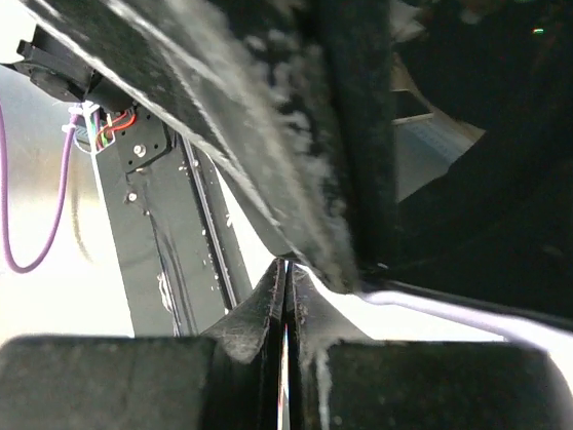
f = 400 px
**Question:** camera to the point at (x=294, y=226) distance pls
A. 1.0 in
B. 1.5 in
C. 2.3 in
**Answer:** C.

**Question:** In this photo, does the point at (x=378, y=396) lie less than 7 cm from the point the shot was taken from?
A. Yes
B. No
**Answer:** A.

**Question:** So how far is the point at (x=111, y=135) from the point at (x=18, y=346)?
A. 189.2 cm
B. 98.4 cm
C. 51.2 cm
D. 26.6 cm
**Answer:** C.

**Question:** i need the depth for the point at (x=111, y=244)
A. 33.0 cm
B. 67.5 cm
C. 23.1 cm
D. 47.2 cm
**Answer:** D.

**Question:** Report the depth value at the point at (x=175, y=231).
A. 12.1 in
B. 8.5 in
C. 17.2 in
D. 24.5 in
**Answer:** C.

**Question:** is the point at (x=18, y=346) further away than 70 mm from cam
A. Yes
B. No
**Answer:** B.

